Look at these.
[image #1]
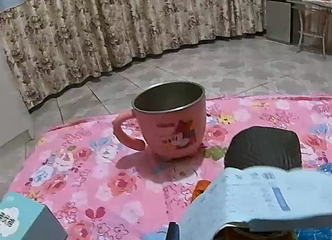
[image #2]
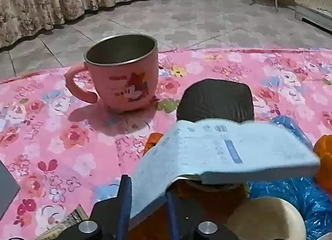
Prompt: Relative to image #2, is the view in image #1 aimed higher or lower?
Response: higher

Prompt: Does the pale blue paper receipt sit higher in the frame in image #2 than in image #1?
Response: yes

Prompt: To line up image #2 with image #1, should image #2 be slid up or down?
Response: down

